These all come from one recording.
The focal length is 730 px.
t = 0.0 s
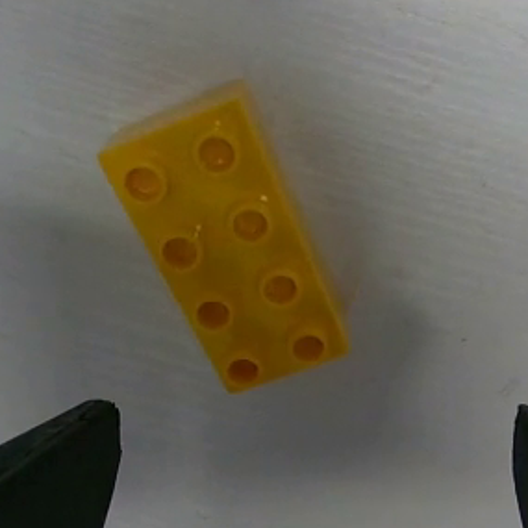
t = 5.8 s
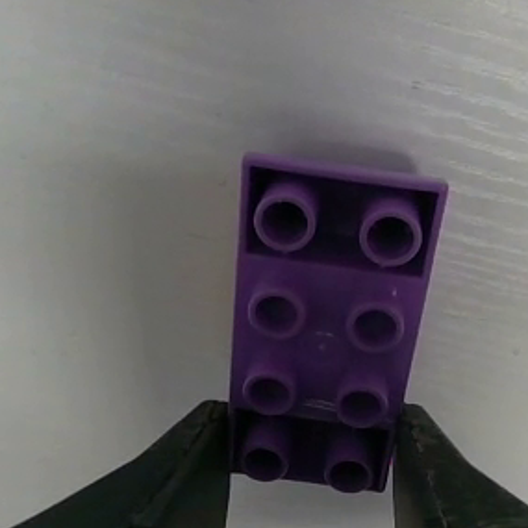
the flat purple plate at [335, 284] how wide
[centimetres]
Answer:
3.2 centimeters.
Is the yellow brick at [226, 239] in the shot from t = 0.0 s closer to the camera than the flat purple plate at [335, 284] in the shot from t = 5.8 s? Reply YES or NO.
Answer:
NO.
